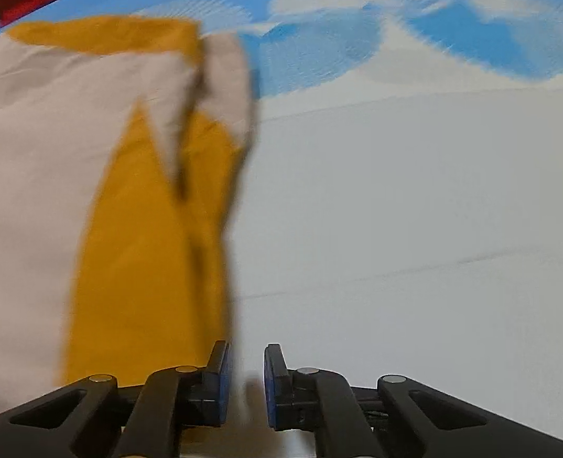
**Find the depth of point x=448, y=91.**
321 mm

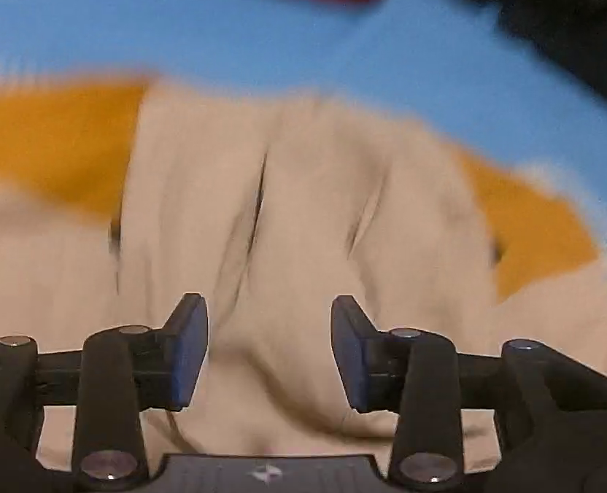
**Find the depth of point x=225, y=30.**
561 mm

